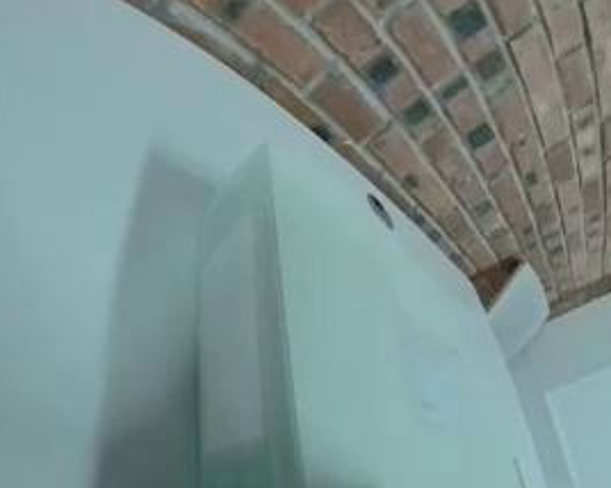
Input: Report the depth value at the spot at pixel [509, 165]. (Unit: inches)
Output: Maybe 23.0 inches.
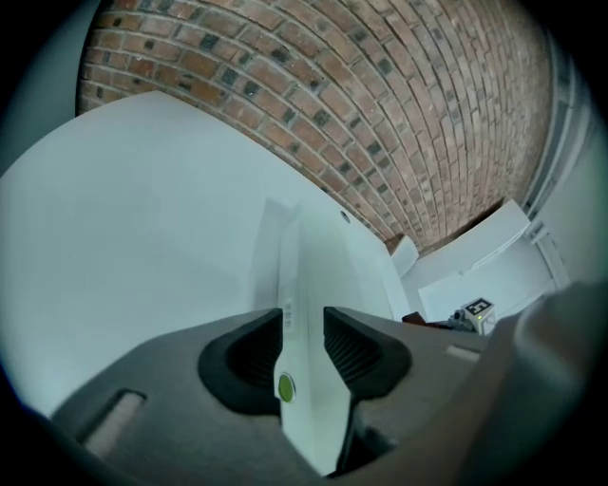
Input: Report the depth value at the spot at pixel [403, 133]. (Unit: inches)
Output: Maybe 13.8 inches.
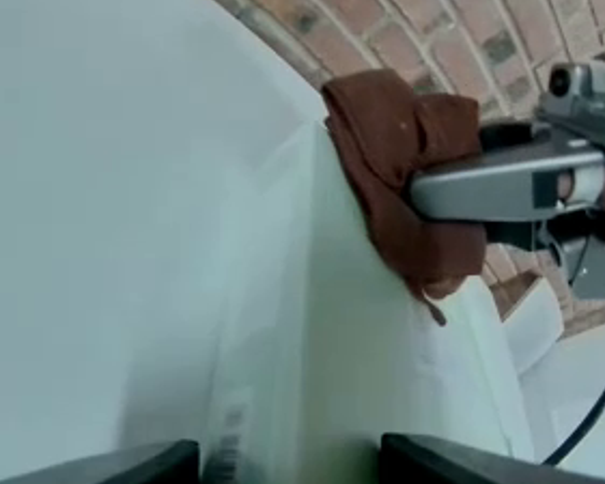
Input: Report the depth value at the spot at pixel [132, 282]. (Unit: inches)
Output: Maybe 4.8 inches.
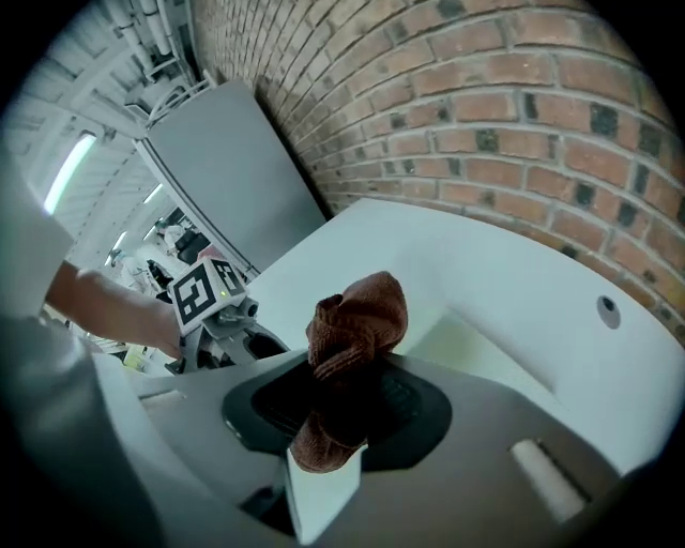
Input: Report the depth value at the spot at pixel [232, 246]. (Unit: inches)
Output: Maybe 27.9 inches.
